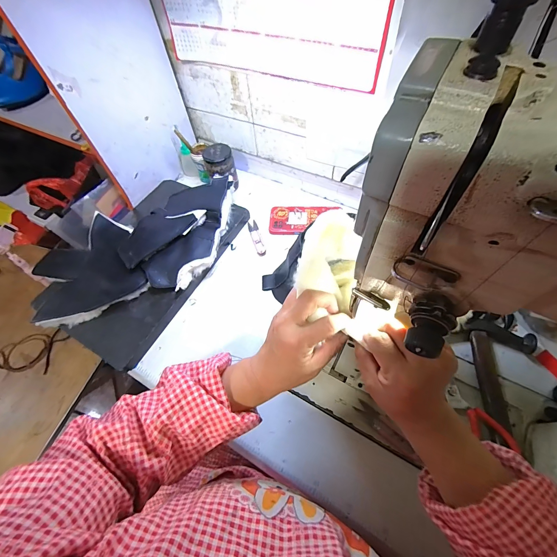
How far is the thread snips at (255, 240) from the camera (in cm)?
60.1
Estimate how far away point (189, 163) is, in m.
0.677
